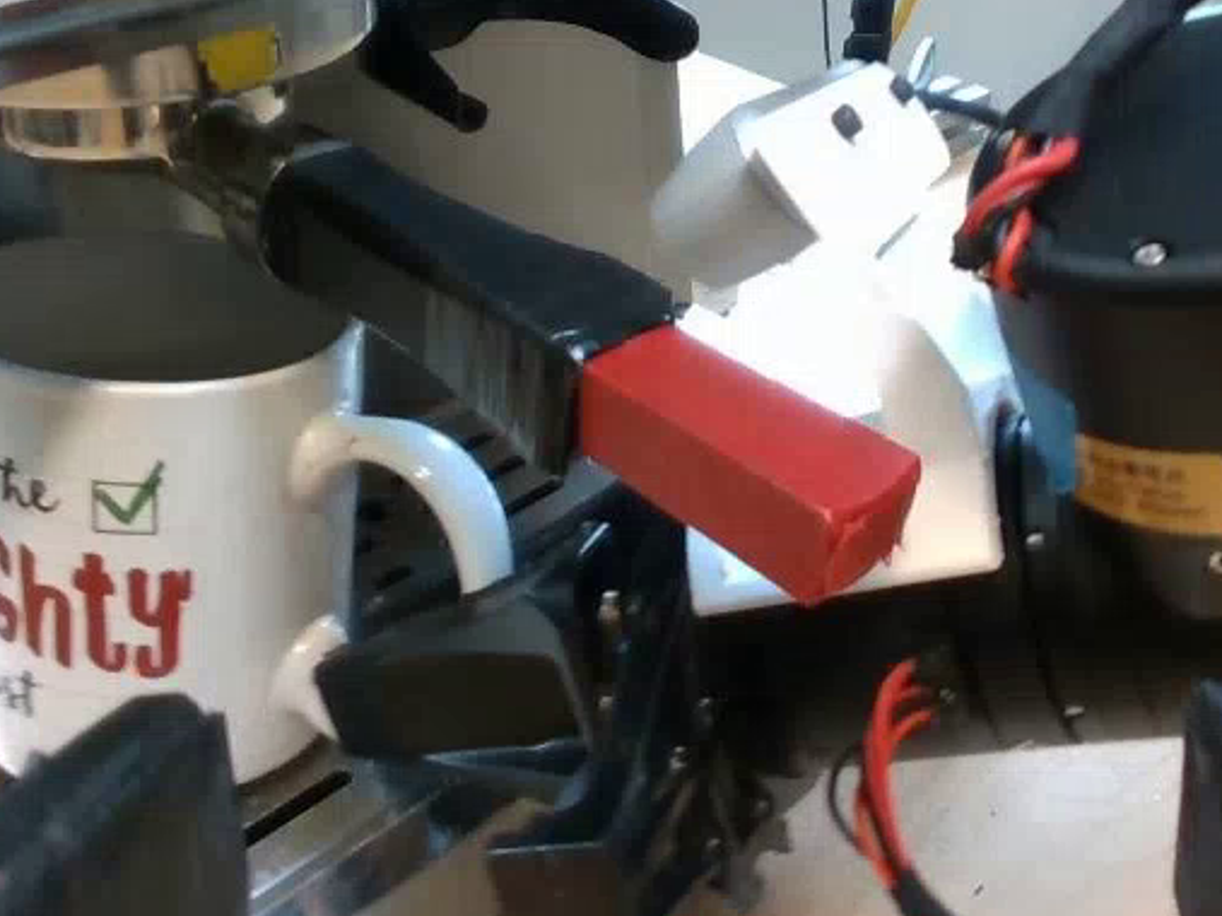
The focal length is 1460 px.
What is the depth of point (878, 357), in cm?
21.9
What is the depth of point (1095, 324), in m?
0.19
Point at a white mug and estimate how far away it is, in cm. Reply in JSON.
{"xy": [148, 435], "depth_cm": 25.9}
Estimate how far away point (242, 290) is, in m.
0.30
